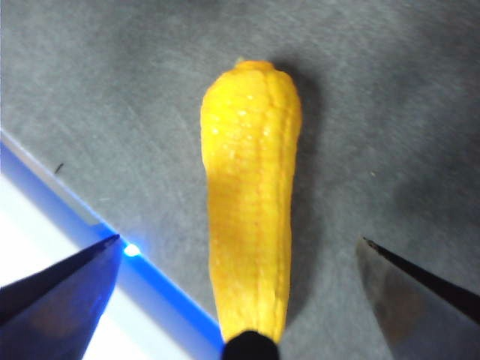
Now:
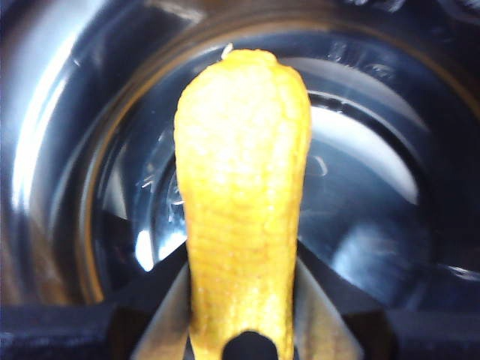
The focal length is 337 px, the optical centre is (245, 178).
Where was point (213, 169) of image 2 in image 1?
moved
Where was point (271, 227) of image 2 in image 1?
moved
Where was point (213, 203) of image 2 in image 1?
moved
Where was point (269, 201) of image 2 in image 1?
moved
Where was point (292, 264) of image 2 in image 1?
on the gripper
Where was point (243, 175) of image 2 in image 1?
moved
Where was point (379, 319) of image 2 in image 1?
on the gripper
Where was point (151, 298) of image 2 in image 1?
on the gripper
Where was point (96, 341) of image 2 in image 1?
on the gripper
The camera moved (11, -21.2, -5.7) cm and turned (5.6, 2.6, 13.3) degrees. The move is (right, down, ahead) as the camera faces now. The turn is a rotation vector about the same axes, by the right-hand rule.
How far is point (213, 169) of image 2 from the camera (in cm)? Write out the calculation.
Match in image 1: it moved, so can't triangulate
Estimated depth: about 8.9 cm
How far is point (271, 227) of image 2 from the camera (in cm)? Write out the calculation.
Match in image 1: it moved, so can't triangulate
Estimated depth: about 9.4 cm
